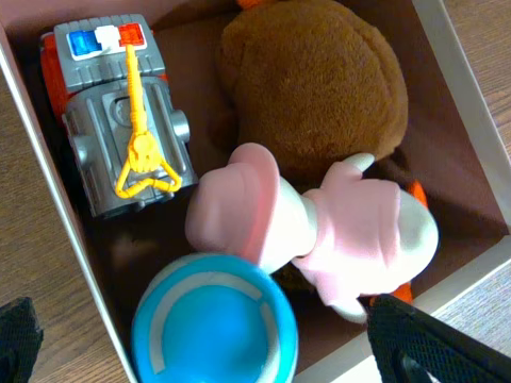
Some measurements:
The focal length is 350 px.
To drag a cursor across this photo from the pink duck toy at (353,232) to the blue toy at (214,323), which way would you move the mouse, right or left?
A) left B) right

A

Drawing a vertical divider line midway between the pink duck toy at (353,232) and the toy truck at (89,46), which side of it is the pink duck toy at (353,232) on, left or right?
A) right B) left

A

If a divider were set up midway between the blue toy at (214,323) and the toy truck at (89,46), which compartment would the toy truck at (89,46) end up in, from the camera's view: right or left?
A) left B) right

A

